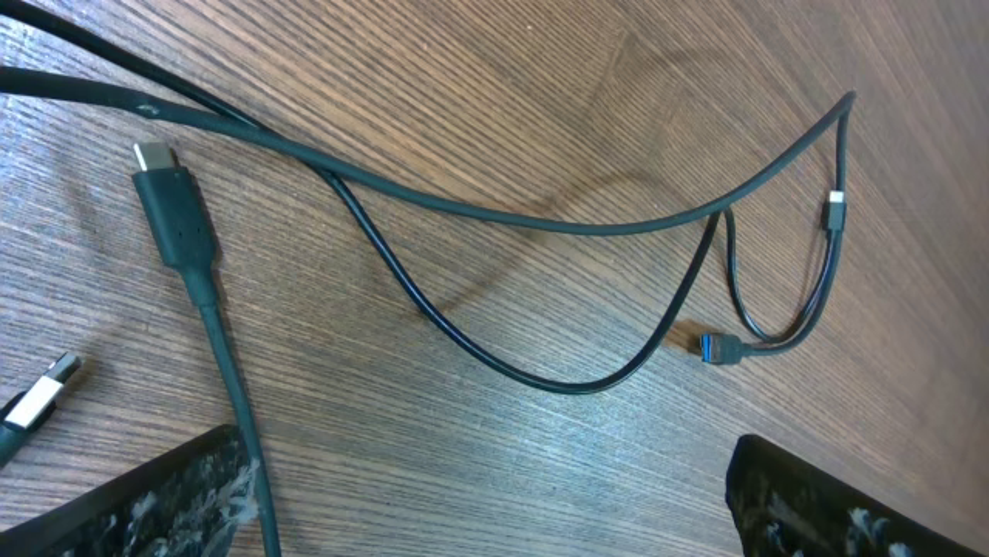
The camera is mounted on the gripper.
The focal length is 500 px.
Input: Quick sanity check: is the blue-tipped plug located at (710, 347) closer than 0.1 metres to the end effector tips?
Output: no
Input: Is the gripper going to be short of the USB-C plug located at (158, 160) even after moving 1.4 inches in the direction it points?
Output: yes
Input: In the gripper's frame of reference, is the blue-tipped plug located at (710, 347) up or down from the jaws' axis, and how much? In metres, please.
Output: 0.057 metres down
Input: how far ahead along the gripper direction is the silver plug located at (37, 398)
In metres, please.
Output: approx. 0.020 metres
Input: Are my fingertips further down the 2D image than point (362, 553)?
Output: no
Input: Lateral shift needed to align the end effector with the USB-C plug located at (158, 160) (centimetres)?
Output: 8.3 centimetres left
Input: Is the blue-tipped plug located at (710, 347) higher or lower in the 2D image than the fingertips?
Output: higher
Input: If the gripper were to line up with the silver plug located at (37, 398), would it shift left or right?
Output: left
